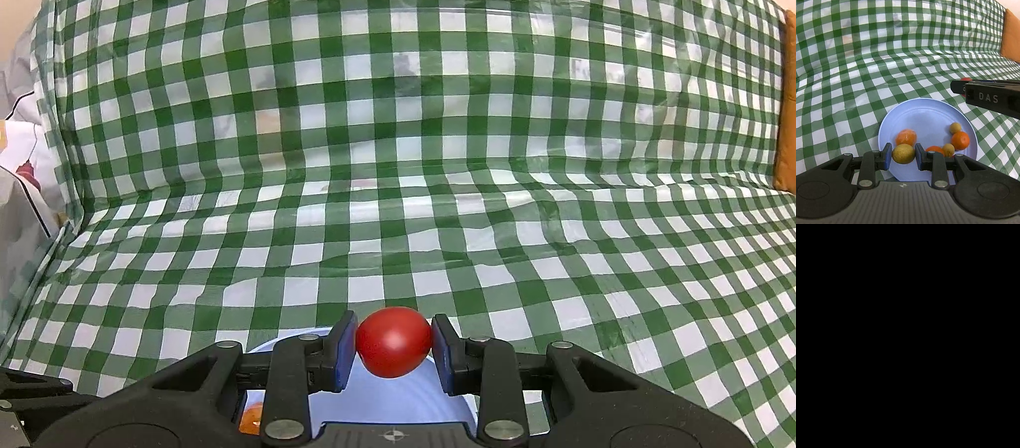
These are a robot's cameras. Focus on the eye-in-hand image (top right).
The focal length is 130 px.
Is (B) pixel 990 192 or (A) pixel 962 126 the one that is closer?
(B) pixel 990 192

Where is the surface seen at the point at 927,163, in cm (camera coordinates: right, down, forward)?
(1.6, 4.1, 9.4)

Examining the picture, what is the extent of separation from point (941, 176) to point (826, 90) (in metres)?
0.350

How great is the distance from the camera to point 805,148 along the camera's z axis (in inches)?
7.55

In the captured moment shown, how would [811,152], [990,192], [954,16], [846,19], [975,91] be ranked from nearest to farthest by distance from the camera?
[990,192], [975,91], [811,152], [846,19], [954,16]

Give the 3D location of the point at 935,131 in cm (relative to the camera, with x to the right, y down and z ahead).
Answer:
(5.6, 4.0, 25.9)

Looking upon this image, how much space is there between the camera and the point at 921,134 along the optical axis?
0.251 m

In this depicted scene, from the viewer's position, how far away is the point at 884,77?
0.352 metres

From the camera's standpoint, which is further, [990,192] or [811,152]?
[811,152]

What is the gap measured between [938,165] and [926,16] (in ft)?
1.703

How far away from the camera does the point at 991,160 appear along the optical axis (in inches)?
8.94

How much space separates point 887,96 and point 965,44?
533 mm

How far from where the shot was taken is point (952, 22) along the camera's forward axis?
45.0 cm

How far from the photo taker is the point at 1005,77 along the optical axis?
500 mm

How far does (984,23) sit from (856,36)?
0.709 metres

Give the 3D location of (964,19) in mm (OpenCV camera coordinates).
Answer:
(284, -454, 462)

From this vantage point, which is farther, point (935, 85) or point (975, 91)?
point (935, 85)

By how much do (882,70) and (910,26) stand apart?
0.699 feet

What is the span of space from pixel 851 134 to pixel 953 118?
0.220 m

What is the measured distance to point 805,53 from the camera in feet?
0.904

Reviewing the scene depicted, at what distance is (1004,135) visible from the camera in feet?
0.897

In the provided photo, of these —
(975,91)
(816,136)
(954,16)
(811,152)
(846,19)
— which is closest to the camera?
(975,91)

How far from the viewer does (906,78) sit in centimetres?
35.3
